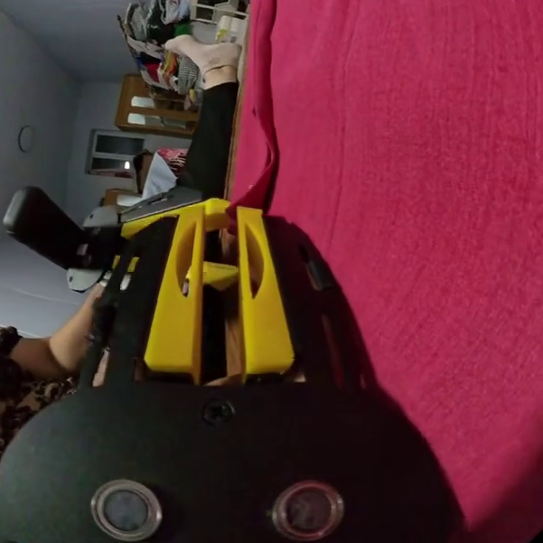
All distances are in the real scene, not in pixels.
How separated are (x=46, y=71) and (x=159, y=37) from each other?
2685mm

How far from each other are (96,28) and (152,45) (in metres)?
1.25

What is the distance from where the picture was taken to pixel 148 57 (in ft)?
6.67

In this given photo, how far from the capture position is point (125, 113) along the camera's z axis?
3.43 metres

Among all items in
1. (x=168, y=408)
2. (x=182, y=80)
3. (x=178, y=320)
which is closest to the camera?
(x=168, y=408)

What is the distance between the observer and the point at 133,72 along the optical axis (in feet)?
10.13

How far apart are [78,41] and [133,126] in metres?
1.86

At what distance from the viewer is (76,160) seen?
12.292ft

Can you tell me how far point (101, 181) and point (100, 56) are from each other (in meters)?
2.46

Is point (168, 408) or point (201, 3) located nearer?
point (168, 408)

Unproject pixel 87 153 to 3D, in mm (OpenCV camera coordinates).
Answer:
(-3690, -2288, 3769)

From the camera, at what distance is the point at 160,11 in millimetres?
1417

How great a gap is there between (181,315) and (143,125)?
5011 mm

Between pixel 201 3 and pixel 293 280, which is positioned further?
pixel 201 3

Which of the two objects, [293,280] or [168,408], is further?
[293,280]

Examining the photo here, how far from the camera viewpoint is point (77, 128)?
3.52 metres

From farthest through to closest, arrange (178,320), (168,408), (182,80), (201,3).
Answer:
(182,80) > (201,3) > (178,320) > (168,408)

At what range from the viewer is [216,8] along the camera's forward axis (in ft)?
4.61

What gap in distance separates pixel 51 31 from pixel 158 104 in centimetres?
231.5

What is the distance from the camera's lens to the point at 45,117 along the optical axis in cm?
255.3

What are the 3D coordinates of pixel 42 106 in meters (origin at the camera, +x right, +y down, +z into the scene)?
(-3.729, -2.603, 2.372)

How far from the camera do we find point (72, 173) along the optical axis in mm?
3810

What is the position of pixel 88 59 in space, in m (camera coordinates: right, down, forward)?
(-2.917, -3.408, 2.374)
